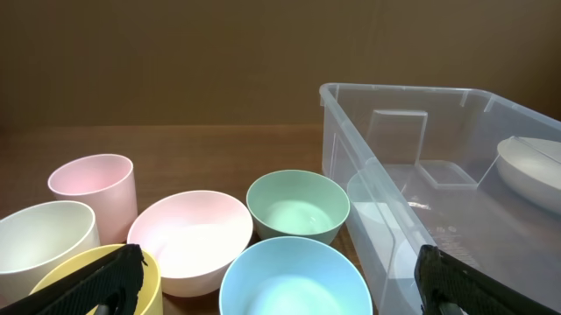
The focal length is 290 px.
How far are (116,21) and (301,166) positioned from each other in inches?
16.09

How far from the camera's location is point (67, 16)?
1.564ft

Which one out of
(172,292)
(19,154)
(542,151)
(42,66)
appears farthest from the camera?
(42,66)

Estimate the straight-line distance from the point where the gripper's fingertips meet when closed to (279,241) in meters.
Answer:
0.179

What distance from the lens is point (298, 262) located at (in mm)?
276

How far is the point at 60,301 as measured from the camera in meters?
0.061

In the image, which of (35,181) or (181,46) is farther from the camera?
(181,46)

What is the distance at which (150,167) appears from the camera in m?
0.452

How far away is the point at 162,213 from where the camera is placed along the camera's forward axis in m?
0.309

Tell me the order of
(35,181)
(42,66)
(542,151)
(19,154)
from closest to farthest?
(542,151) < (35,181) < (19,154) < (42,66)

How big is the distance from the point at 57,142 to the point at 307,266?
505 millimetres

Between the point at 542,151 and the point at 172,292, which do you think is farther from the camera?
the point at 542,151

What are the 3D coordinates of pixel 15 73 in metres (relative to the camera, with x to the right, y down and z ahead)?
(-0.481, -0.154, 0.510)

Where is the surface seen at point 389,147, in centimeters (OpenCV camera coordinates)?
(18.2, -1.8, 47.8)

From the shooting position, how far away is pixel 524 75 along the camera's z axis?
2.124ft

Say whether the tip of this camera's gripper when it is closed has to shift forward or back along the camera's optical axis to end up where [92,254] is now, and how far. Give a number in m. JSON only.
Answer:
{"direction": "forward", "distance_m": 0.106}

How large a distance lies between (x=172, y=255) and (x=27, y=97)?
0.481 meters

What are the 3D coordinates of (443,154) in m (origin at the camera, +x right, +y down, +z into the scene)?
(0.291, -0.007, 0.507)

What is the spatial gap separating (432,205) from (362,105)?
0.181 metres

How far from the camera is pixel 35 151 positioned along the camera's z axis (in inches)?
18.75

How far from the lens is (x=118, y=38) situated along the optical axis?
503 mm

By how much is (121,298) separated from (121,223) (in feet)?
0.823

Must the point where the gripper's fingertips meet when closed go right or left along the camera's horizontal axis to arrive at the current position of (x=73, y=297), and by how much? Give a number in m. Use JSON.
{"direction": "left", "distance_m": 0.047}

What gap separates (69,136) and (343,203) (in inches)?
20.35

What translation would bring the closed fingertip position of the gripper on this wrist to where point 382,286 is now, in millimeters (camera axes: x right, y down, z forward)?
(90, 79, 153)

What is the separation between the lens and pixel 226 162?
1.565 ft
